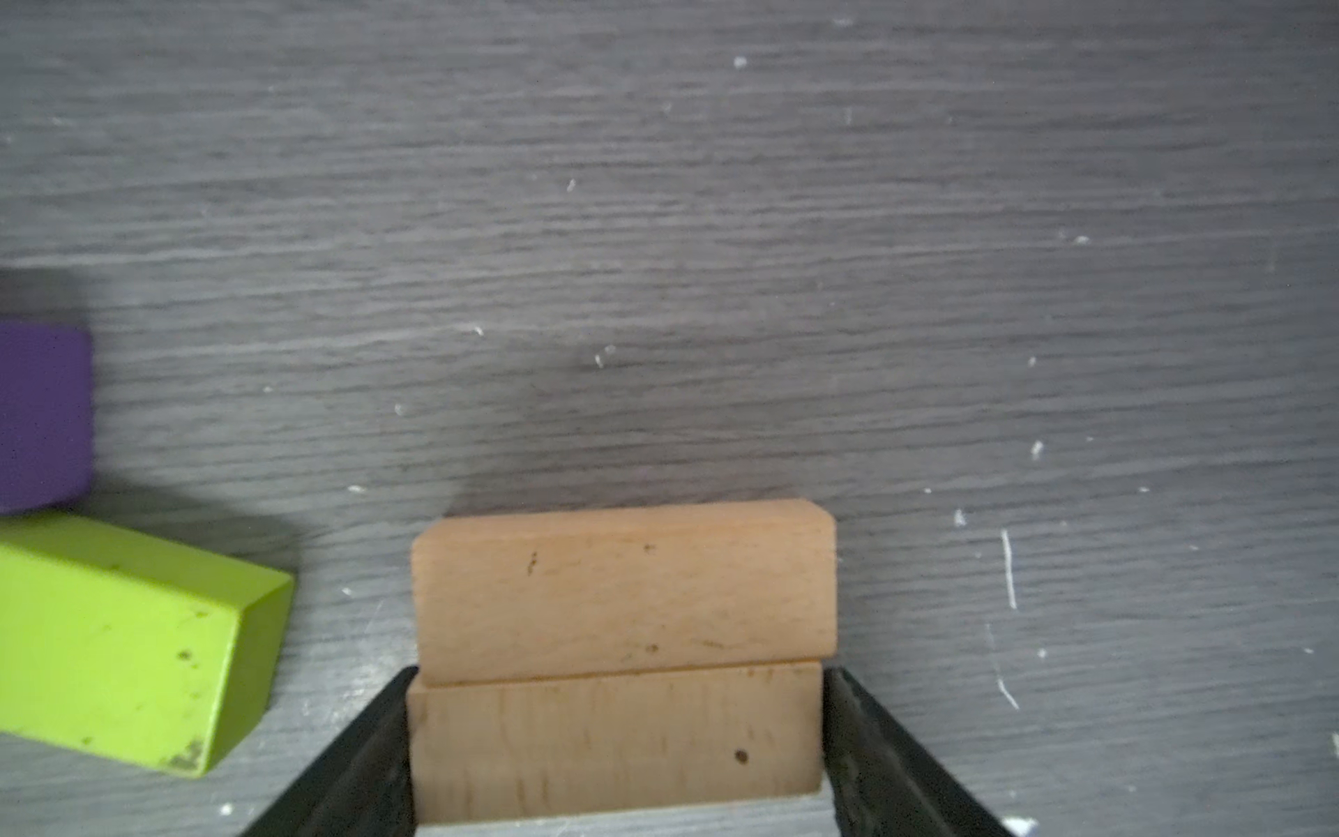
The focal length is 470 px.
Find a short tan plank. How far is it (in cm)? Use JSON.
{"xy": [546, 748], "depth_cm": 8.0}
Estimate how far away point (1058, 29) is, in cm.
9.4
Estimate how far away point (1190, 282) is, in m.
0.099
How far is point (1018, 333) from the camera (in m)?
0.098
